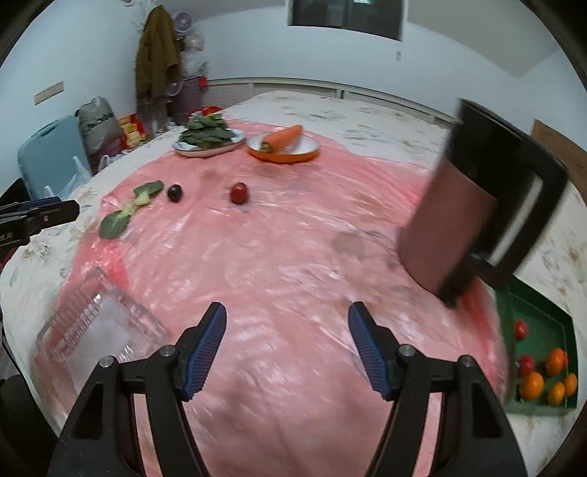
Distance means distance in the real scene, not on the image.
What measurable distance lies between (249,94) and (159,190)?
1915mm

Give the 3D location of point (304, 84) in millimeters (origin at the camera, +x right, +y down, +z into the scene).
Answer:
(151, -1387, 1571)

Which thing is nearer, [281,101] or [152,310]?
[152,310]

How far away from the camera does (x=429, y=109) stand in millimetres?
1343

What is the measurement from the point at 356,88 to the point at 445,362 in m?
2.009

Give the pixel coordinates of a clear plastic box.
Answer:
(94, 330)

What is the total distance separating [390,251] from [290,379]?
224 mm

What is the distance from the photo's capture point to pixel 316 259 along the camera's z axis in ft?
0.862

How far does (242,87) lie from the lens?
1701 mm

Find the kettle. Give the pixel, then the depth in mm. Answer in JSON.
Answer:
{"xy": [473, 205], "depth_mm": 174}

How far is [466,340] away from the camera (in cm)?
18.7

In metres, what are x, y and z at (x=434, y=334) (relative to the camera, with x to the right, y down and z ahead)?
(0.164, 0.098, 0.198)

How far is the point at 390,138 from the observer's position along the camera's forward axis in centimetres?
66.7

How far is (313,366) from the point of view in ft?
0.558

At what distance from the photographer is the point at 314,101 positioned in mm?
1008

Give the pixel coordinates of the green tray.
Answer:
(539, 319)

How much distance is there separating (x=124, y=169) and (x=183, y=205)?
315mm

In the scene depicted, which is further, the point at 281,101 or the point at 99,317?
the point at 281,101

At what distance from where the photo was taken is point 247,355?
0.575ft
